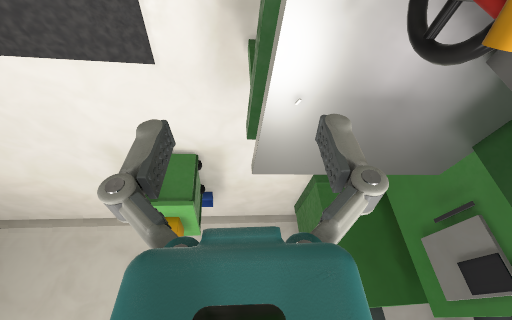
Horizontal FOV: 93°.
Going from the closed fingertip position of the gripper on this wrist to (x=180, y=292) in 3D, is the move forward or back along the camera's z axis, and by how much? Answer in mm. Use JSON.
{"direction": "back", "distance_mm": 66}

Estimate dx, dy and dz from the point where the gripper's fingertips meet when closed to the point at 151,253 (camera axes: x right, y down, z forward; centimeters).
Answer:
(-2.0, 3.8, -5.9)

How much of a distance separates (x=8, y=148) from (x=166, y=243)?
295.9cm

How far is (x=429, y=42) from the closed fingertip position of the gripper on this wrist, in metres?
0.362

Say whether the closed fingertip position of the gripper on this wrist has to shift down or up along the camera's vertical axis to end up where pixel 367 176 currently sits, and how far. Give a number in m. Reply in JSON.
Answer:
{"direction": "down", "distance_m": 0.021}

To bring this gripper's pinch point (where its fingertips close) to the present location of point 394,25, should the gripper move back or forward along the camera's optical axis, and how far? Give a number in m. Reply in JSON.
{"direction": "forward", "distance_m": 0.419}

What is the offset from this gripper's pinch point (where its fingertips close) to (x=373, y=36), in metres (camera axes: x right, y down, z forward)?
(0.272, -0.265, 0.438)

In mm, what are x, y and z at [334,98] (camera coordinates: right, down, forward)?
(228, -178, 711)

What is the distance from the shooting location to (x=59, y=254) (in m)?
3.284

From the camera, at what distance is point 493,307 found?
150.1cm

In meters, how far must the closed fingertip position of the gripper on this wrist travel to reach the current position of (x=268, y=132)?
0.710

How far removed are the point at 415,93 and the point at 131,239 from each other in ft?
12.471

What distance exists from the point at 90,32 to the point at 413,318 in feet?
15.197

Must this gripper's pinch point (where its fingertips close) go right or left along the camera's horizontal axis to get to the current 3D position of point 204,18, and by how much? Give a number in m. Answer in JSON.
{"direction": "left", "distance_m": 0.272}

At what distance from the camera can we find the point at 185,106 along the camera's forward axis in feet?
6.059

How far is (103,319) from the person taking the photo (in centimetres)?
295.9

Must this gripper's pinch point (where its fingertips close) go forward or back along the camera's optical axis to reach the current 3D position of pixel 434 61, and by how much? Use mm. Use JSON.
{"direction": "forward", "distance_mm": 209}

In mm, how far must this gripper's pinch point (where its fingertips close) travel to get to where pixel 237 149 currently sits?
2243

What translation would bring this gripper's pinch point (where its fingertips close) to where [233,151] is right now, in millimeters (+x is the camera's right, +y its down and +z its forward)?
(-213, -67, 2258)

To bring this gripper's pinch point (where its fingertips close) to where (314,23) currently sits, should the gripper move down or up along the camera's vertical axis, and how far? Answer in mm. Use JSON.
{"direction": "up", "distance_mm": 276}
